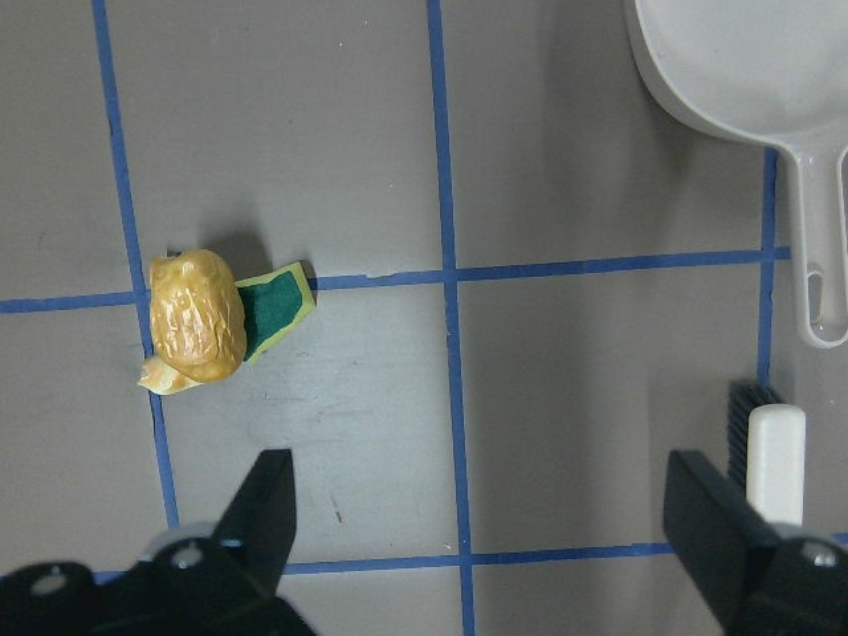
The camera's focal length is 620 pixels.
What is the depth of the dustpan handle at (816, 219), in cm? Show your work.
True size ≈ 12.4 cm
Endpoints: (814, 149), (821, 348)
Size in the image = √((821 − 814)² + (348 − 149)²) = 199 px
Distance from the camera = focal length × true size / size in the image = 620 × 12.4 / 199 = 38.6 cm
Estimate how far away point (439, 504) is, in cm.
50.5
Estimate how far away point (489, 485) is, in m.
0.502
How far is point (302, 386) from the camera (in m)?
0.489
